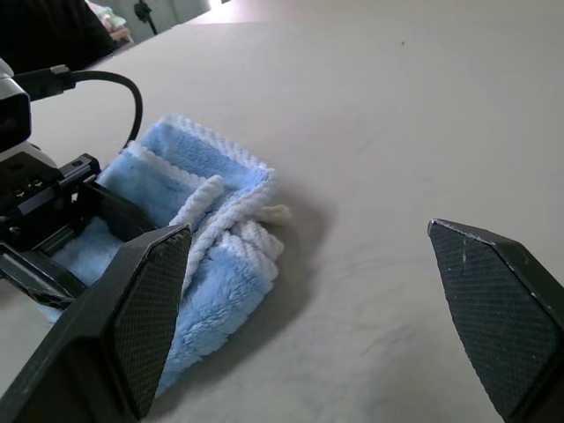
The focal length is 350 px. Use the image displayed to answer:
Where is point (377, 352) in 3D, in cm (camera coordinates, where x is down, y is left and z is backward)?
(5.5, -3.8, -13.5)

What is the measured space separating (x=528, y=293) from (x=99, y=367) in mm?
77

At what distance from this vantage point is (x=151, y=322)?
2.83 inches

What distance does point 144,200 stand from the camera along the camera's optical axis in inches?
7.99

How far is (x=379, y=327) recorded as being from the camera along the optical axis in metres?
0.143

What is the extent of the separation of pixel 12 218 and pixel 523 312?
21.2 cm

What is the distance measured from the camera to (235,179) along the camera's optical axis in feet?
0.641

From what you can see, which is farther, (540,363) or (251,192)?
(251,192)

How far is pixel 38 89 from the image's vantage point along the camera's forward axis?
0.184 meters

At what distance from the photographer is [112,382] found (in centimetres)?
6.0

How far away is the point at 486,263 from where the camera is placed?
0.246 ft

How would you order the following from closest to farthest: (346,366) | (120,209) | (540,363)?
(540,363), (346,366), (120,209)

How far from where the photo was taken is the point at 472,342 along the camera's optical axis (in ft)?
0.267

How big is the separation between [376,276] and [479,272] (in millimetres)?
84

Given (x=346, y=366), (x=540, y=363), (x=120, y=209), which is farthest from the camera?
(x=120, y=209)

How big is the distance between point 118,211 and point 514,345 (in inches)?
7.21

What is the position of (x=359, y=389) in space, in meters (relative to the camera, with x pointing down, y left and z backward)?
(0.066, -0.030, -0.128)

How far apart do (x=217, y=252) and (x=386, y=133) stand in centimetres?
15.1

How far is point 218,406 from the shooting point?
0.138m

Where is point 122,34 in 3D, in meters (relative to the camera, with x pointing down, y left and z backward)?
(-0.606, 0.543, -1.179)

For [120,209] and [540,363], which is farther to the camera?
[120,209]

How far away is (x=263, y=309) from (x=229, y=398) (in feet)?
0.132

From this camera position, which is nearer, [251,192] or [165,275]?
[165,275]
